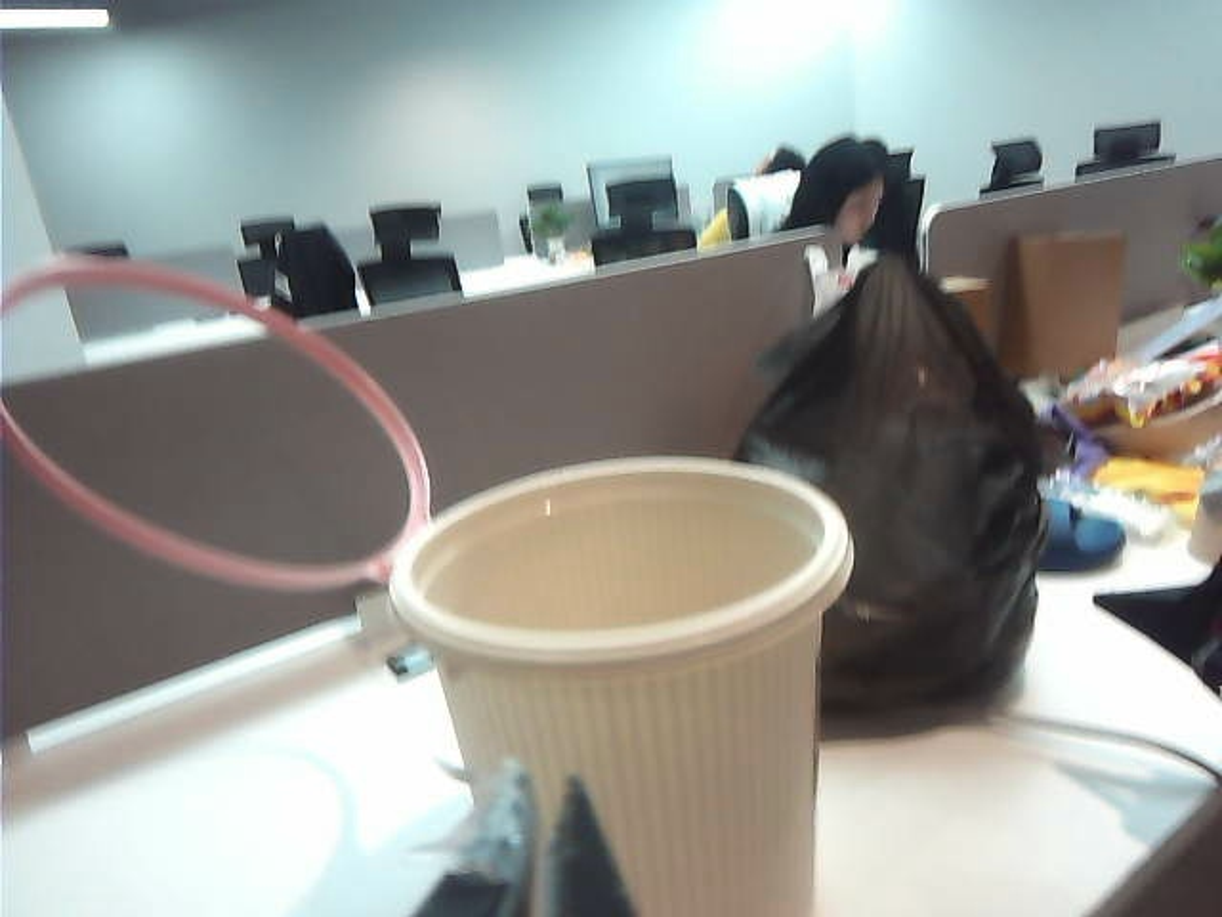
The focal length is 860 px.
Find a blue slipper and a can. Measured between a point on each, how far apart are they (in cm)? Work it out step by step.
Blue slipper: pixel (1079, 537), depth ≈ 91.9 cm
Can: pixel (659, 746), depth ≈ 39.4 cm
Difference in the image plane ≈ 46.5 cm
Depth difference = 91.9 - 39.4 = 52.5 cm
Straight-line distance = √(difference in the image plane² + depth difference²) = √(46.5² + 52.5²) = 70.1 cm
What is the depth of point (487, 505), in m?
0.56
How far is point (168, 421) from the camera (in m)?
0.81
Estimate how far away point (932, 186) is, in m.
5.60
